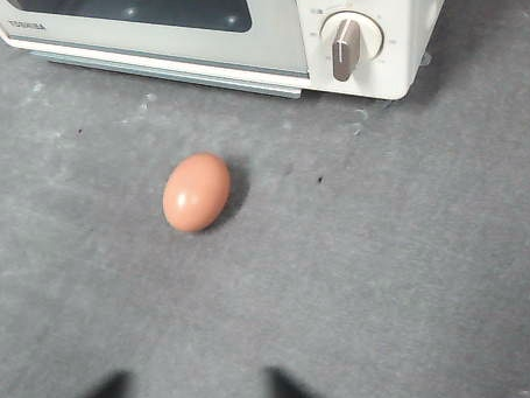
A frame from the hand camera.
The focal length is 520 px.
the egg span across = 41 mm
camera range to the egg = 349 mm
